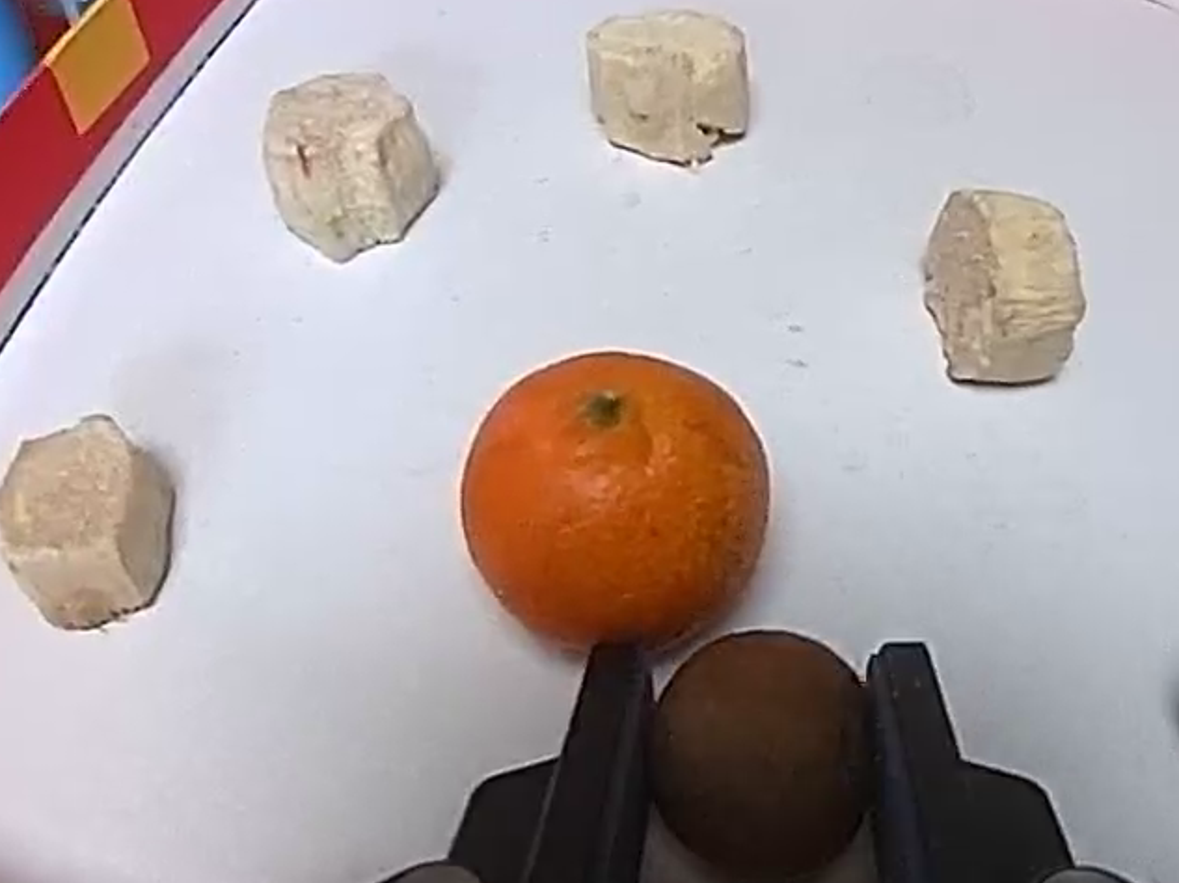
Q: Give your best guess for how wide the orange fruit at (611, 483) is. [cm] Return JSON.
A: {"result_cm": 3.3}
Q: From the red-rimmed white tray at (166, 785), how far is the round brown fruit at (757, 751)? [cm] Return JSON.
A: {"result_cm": 7.3}
